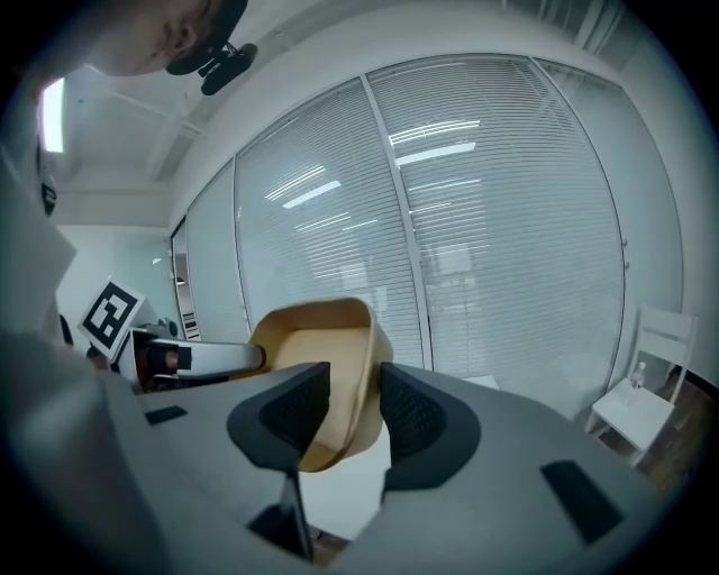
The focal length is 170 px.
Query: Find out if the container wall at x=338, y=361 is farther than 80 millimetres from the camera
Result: yep
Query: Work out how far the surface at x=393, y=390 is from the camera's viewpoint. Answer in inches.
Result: 3.3 inches
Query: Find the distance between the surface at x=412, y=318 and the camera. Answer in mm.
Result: 661 millimetres
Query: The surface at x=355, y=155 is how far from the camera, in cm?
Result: 67.2 centimetres
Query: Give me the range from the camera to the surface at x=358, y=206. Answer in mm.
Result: 693 millimetres
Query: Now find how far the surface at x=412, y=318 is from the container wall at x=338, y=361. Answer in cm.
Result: 58.0 centimetres
